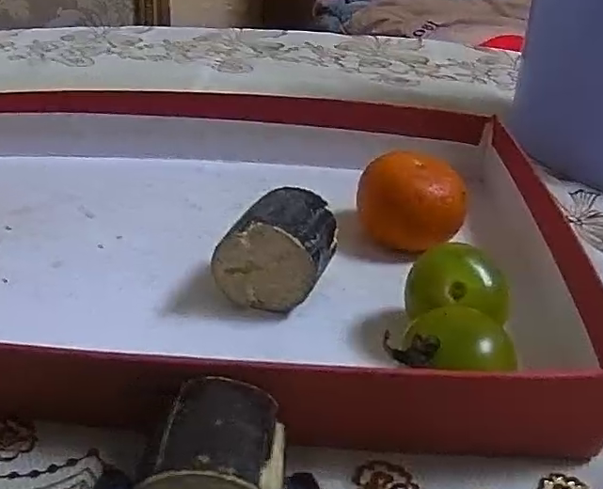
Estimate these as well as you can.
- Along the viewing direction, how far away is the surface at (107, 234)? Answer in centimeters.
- Estimated at 27.9 cm.
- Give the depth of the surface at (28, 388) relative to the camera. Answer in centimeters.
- Roughly 17.4 cm.
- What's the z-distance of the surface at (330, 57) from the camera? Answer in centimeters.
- It's roughly 55.1 cm from the lens.
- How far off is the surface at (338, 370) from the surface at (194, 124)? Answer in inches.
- Close to 8.0 in.
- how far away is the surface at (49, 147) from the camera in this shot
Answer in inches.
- I'd say 13.4 in.
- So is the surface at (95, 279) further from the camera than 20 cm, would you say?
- yes
